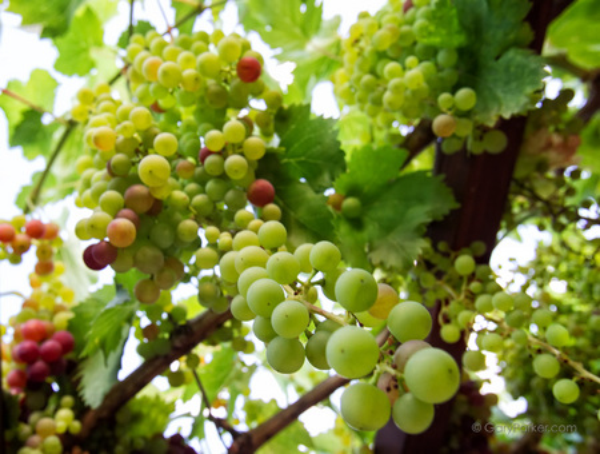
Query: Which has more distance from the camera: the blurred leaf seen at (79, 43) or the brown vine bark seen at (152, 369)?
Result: The blurred leaf, it's more distant.
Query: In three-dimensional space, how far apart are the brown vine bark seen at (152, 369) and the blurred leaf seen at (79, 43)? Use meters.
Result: 0.242 m
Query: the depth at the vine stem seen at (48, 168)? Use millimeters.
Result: About 546 mm.
